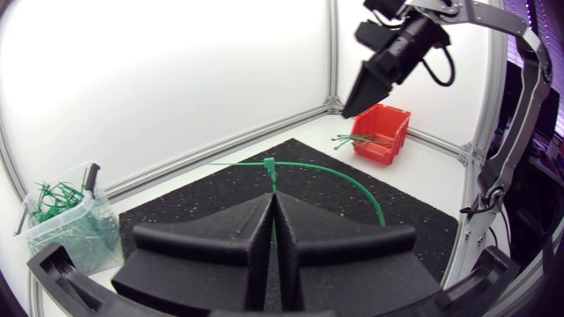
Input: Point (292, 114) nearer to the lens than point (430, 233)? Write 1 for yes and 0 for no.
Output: 0
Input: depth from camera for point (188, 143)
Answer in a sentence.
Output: Measured from the camera, point (188, 143) is 59.7 cm away.
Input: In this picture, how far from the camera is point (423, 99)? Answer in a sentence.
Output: The range from the camera to point (423, 99) is 60.3 cm.
